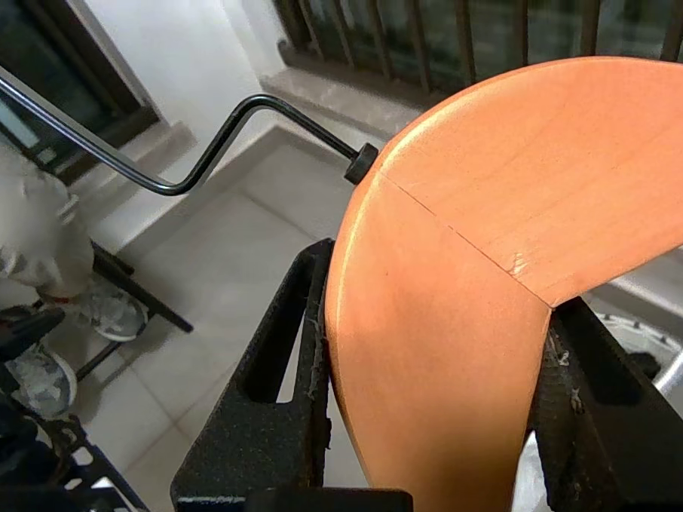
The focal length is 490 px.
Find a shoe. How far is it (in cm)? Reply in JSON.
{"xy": [115, 314], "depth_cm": 118.2}
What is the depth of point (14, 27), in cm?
122.0
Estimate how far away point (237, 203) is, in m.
1.60
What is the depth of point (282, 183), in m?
1.60
